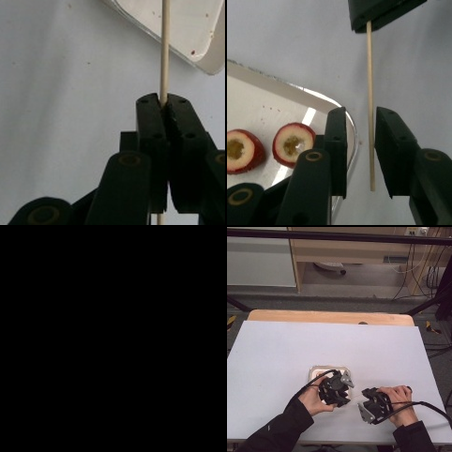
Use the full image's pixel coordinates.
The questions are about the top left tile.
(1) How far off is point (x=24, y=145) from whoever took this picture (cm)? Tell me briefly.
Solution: From the lens, point (x=24, y=145) is about 13.2 cm away.
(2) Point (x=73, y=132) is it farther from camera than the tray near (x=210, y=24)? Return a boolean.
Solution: false
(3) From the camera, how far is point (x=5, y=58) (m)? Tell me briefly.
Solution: In this image, the depth of point (x=5, y=58) is roughly 0.115 m.
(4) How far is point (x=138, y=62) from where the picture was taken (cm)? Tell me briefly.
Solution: The range from the camera to point (x=138, y=62) is 17.0 cm.
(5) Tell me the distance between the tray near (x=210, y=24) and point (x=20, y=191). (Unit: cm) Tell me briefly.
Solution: The Euclidean distance from the tray near (x=210, y=24) to point (x=20, y=191) measures 18.0 cm.
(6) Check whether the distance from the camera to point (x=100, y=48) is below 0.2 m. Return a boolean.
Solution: true
